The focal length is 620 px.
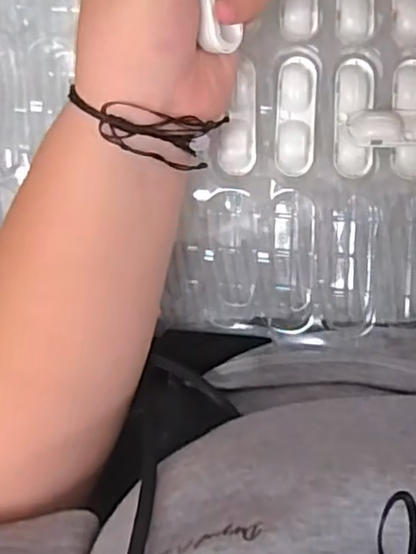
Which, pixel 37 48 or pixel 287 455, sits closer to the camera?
pixel 287 455

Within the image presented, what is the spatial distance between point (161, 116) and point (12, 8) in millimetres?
137

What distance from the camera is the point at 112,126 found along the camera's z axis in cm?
25.6

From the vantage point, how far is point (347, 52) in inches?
12.26

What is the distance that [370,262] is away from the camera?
330 mm

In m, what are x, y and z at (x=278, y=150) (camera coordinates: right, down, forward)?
(0.037, -0.067, 0.320)

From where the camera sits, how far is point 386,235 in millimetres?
325

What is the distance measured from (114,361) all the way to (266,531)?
11.4 cm

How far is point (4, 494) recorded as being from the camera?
11.99 inches

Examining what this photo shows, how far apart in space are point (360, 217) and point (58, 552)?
0.668 ft

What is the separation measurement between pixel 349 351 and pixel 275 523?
133mm

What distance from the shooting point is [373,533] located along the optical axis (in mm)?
216

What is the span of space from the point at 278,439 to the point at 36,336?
0.363 feet

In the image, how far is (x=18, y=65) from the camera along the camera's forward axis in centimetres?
33.9

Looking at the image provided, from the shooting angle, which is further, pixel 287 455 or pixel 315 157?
pixel 315 157

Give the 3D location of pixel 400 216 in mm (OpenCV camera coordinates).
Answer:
(103, -32, 322)

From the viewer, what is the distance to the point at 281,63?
317 mm

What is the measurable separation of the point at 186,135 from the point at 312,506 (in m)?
0.155

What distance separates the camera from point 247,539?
21.7cm

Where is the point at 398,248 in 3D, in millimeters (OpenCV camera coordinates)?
(102, -16, 326)
